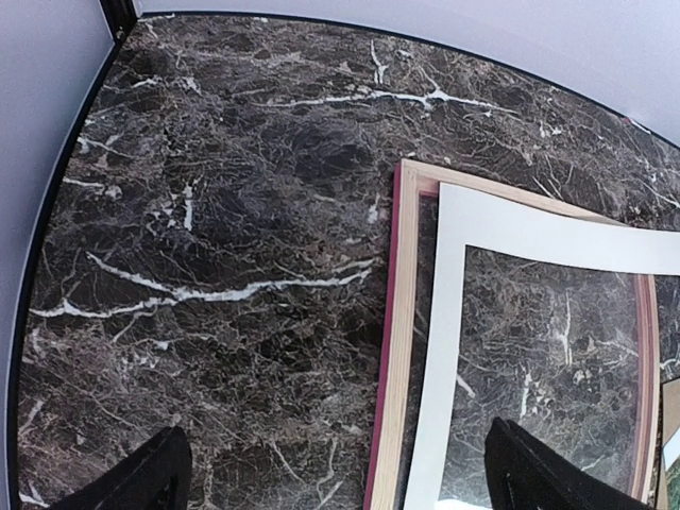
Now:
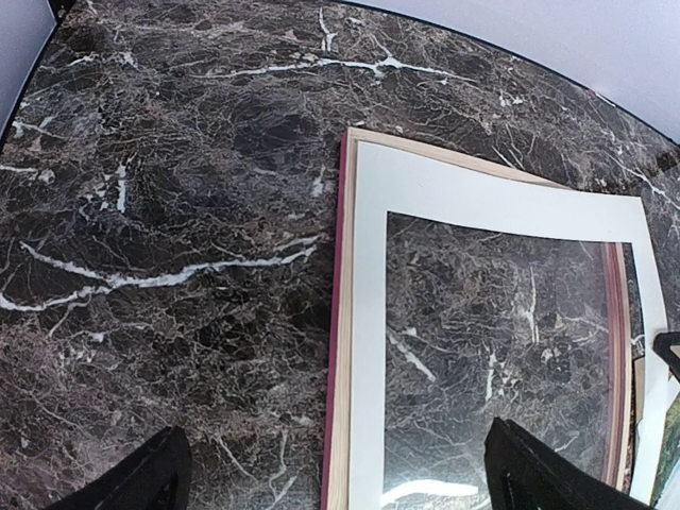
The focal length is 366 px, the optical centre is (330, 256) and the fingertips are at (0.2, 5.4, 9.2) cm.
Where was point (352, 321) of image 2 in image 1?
[403, 339]
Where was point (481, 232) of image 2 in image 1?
[521, 260]
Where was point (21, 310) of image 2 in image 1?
[86, 316]
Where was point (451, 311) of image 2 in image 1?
[491, 333]
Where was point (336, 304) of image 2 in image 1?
[388, 323]
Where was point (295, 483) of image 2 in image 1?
[341, 488]
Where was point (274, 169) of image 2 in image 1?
[333, 196]
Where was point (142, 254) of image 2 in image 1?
[208, 270]
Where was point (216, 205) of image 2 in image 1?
[279, 228]
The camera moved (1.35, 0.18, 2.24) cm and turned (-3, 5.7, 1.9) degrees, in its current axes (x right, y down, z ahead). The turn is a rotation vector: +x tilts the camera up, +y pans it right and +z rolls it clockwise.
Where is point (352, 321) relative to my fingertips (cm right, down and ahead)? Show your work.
Same point in image 1: (403, 339)
Lens distortion: too large to triangulate
Depth by eye ~ 24.5 cm
Right of the camera = (x - centre x) * depth / focal length = (352 - 330) * 24.5 / 366 = 1.5 cm
Down from the camera = (y - centre y) * depth / focal length = (321 - 256) * 24.5 / 366 = 4.4 cm
From the fingertips = (right, down, depth) - fingertips = (1.5, 4.4, 24.5) - (0.2, 5.4, 9.2) = (1.3, -1.0, 15.3) cm
Between the fingers? no
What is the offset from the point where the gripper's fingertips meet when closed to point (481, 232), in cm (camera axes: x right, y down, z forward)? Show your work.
Same point in image 1: (521, 260)
Lens distortion: too large to triangulate
Depth by eye ~ 29.8 cm
Right of the camera ~ 13.1 cm
Down from the camera ~ -2.1 cm
From the fingertips = (right, down, depth) - fingertips = (13.1, -2.1, 29.8) - (0.2, 5.4, 9.2) = (12.9, -7.5, 20.6) cm
Between the fingers? no
